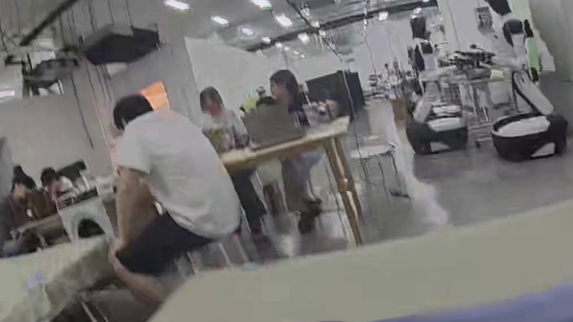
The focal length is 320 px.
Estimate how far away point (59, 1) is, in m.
4.89
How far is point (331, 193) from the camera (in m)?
2.87
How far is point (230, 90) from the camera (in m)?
7.67
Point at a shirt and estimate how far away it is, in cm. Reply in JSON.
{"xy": [161, 145], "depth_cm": 132.1}
